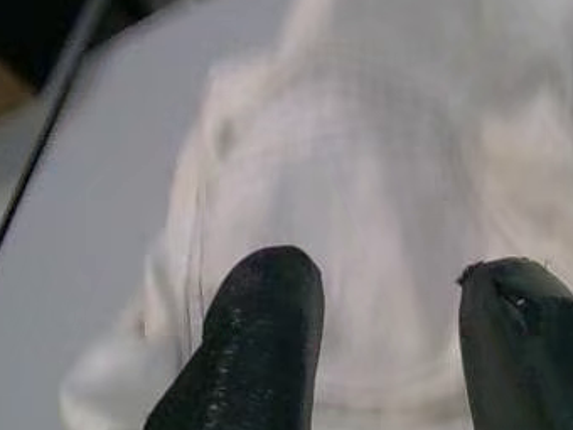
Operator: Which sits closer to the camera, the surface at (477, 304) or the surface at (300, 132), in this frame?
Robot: The surface at (477, 304).
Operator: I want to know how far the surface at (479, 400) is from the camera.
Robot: ~0.086 meters.
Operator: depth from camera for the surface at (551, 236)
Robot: ~0.270 meters.
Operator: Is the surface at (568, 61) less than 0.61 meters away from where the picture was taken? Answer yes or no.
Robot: Yes.
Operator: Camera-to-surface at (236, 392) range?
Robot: ~0.066 meters.
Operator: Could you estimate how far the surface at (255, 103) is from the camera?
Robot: ~0.307 meters.
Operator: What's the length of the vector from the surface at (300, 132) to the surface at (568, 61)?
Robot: ~0.123 meters.
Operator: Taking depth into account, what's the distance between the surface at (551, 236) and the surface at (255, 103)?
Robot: ~0.138 meters.
